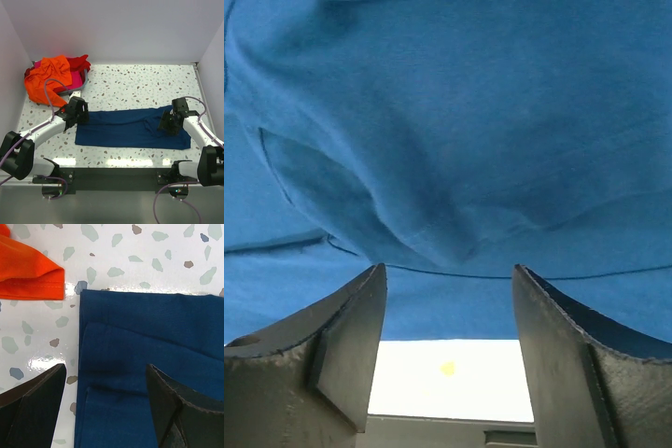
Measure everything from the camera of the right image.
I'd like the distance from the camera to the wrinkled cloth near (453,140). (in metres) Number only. 0.155
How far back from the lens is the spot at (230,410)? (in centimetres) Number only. 5.1
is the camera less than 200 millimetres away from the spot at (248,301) No.
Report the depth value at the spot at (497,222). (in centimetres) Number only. 17.2
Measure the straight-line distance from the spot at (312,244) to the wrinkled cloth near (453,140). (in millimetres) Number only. 106
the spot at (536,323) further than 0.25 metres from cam No.
